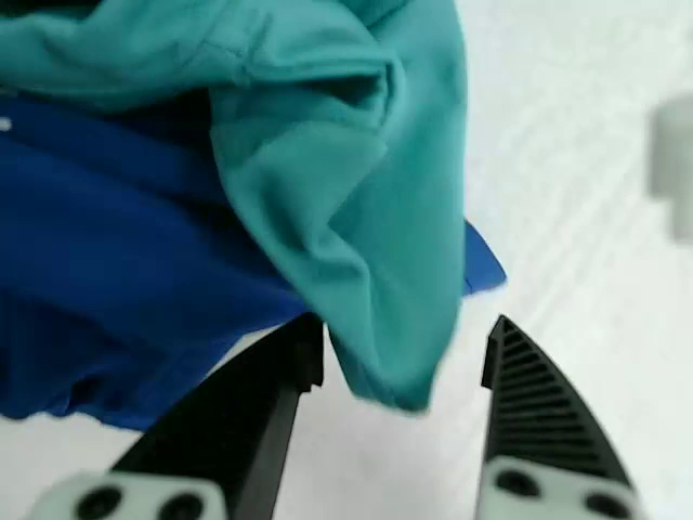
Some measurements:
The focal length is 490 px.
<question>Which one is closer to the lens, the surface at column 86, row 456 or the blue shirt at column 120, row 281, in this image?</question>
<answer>The blue shirt at column 120, row 281.</answer>
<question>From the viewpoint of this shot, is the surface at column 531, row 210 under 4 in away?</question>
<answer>No.</answer>
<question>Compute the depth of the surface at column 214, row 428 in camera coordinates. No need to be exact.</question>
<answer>9 cm.</answer>
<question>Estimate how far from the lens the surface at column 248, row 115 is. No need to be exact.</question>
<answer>10 cm.</answer>
